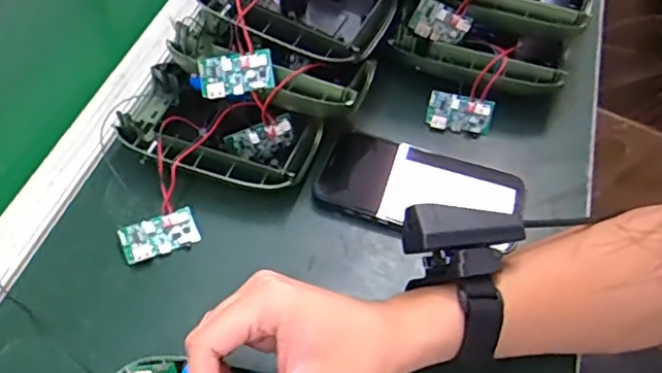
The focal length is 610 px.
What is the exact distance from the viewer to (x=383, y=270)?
456 millimetres

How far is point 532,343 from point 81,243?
33.1 centimetres

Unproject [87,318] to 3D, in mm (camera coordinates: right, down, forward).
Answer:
(-172, 93, 433)

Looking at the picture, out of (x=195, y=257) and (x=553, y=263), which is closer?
(x=553, y=263)

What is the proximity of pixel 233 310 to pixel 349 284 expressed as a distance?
14.8 centimetres

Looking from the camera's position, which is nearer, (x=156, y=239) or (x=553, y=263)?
(x=553, y=263)

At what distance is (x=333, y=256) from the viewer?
462 mm

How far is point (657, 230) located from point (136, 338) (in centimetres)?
35.8

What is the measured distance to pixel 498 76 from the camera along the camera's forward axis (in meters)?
0.528

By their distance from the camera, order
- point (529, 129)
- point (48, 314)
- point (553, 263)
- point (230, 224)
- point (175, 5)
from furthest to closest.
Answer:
point (175, 5)
point (529, 129)
point (230, 224)
point (48, 314)
point (553, 263)

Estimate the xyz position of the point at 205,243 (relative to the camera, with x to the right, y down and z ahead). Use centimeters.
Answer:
(-9.6, 4.4, 47.1)

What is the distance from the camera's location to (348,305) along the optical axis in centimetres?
33.8

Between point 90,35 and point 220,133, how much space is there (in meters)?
0.821

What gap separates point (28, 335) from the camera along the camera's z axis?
16.59 inches

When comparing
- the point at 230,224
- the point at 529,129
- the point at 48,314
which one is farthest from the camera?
the point at 529,129

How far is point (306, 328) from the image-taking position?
12.56 inches

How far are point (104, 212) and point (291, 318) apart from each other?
0.755 ft

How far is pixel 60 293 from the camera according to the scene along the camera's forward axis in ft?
1.451

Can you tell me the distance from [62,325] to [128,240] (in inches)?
2.91

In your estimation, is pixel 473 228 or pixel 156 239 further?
pixel 156 239

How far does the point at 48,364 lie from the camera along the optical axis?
0.410 meters

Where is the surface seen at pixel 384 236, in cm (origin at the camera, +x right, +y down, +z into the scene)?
(4.1, 3.9, 47.7)

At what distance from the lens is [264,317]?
315 mm
